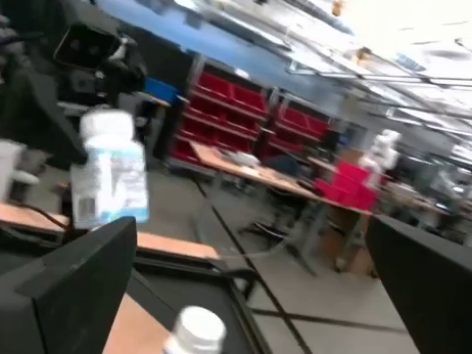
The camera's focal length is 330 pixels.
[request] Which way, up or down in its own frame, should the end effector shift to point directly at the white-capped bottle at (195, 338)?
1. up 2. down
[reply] 2
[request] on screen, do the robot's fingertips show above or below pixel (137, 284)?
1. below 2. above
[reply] 2
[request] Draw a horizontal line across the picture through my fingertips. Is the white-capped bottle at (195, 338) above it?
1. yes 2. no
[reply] 2
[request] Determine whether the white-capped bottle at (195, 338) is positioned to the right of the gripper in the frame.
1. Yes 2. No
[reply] 2
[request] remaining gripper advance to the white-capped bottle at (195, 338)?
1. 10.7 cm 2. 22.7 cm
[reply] 1
